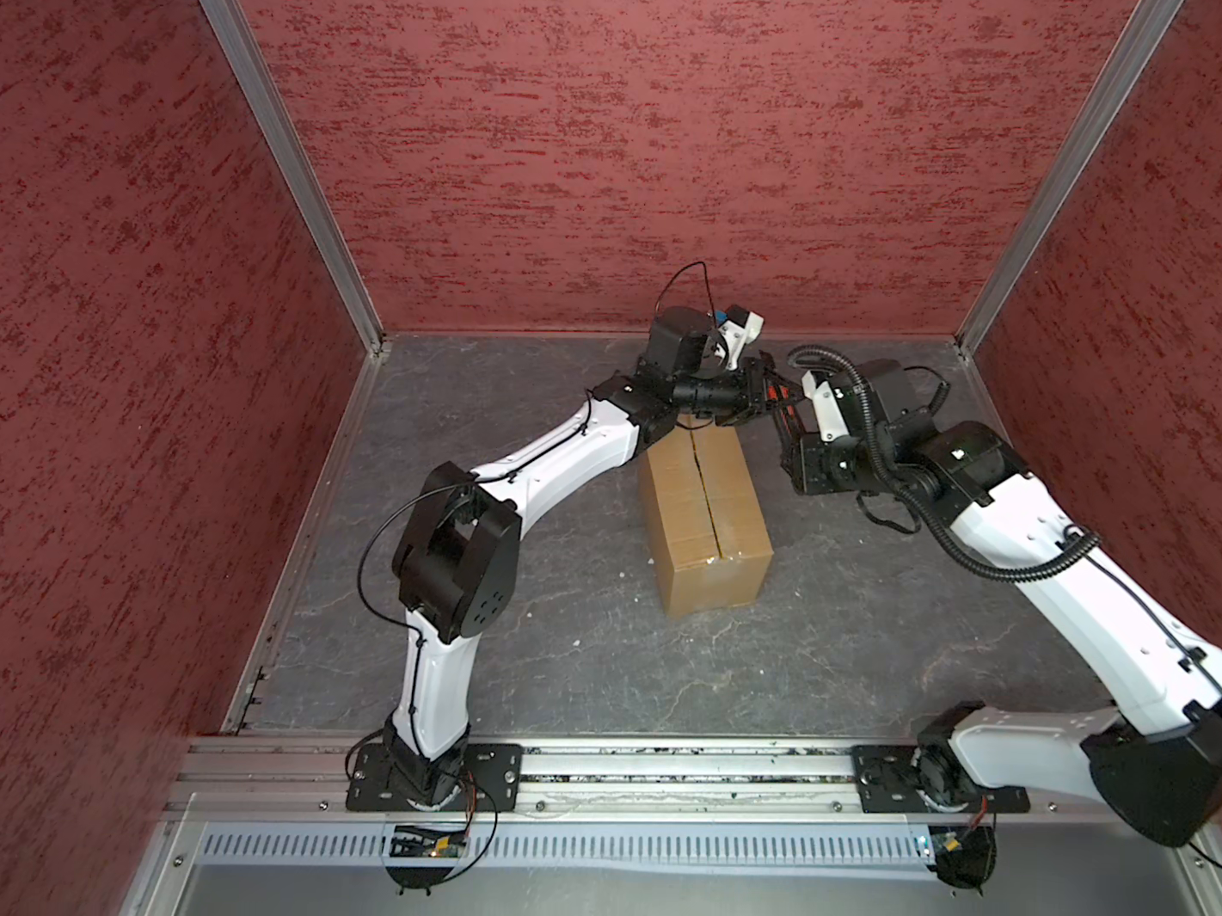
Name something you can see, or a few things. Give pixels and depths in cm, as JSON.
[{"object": "white slotted cable duct", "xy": [365, 849], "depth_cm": 71.5}]
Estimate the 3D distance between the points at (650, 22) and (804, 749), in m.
0.955
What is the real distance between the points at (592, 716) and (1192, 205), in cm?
98.9
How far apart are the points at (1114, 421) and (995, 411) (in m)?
0.297
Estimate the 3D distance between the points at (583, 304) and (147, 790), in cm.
91.7
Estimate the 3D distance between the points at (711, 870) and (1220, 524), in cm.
71.1
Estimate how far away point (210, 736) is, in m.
0.797
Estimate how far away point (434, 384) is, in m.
1.150
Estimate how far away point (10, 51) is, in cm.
55.2
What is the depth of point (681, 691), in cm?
82.2
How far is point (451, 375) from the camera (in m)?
1.178
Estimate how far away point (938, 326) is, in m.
1.252
